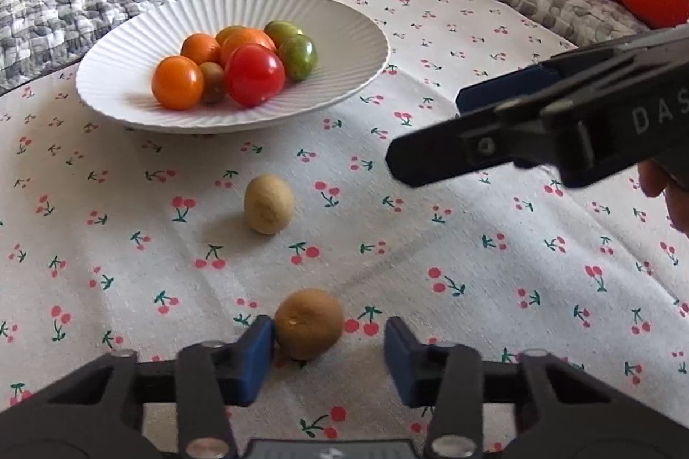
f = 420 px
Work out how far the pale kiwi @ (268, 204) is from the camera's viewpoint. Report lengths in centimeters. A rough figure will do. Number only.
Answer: 19
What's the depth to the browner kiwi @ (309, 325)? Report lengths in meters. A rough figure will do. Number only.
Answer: 0.14
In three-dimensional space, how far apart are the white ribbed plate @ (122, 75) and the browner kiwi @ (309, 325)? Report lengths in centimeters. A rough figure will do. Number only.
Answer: 22
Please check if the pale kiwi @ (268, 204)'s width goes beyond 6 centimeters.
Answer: No
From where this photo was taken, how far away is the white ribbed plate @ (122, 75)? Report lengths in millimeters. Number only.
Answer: 251
